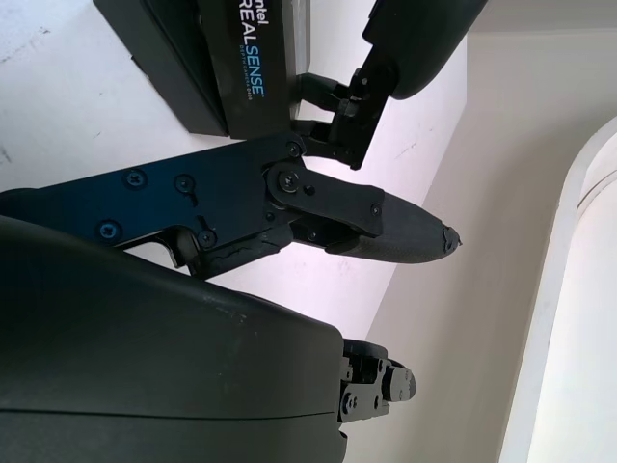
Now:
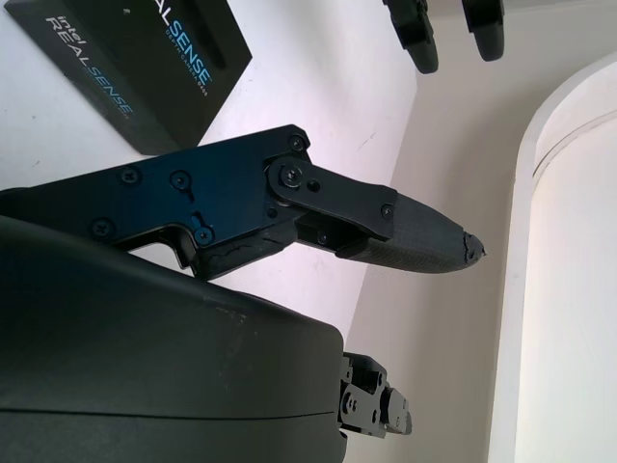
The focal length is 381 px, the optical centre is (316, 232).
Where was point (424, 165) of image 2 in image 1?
[464, 181]
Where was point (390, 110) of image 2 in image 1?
[435, 122]
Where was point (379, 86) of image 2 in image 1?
[426, 97]
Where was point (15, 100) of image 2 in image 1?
[90, 79]
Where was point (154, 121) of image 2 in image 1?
[203, 107]
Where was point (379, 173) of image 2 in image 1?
[416, 183]
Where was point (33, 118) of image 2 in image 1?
[101, 95]
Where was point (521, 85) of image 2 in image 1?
[577, 109]
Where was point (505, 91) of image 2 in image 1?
[559, 114]
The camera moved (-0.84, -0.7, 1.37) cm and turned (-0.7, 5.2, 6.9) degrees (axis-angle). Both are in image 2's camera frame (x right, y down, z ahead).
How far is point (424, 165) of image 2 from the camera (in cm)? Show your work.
In image 1: (464, 181)
Lens distortion: small
Without the rotation = (464, 181) rotated by (0.7, -5.2, -6.9) degrees = (419, 163)
Disparity in x = 419 - 424 = -5 px, too small to triangulate
Depth ≈ 105.5 cm
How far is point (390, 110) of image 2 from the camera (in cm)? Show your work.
In image 1: (435, 122)
Lens distortion: small
Without the rotation = (435, 122) rotated by (0.7, -5.2, -6.9) degrees = (385, 108)
Disparity in x = 385 - 390 = -5 px, too small to triangulate
Depth ≈ 86.6 cm
